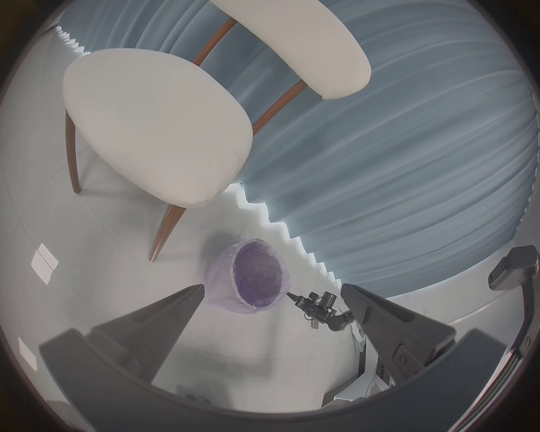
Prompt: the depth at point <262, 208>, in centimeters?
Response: 100.8 centimeters.

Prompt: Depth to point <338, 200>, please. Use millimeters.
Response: 776 millimeters.

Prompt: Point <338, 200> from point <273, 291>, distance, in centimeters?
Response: 59.2 centimeters.

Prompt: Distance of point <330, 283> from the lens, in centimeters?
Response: 127.2 centimeters.

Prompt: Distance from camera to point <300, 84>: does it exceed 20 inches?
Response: No.

